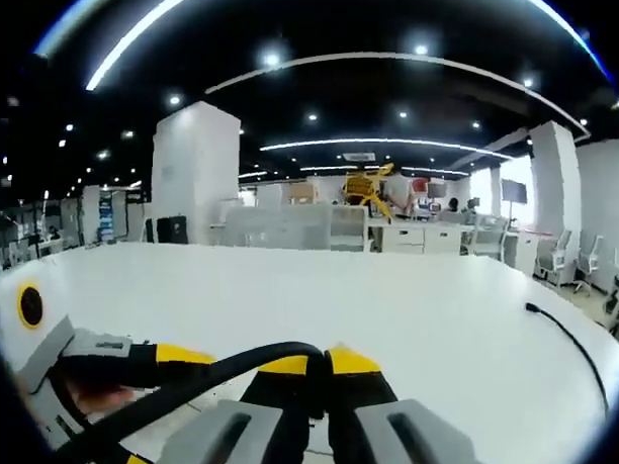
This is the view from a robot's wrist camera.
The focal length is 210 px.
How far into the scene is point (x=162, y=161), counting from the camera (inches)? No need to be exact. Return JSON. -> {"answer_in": 97}
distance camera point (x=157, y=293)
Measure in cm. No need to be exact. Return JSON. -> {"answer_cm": 32}
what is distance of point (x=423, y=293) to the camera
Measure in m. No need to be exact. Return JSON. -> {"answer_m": 0.33}
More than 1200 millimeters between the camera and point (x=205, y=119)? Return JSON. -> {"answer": true}
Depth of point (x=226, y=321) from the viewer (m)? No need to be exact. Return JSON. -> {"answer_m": 0.25}
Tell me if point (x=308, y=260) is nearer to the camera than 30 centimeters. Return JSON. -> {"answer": false}
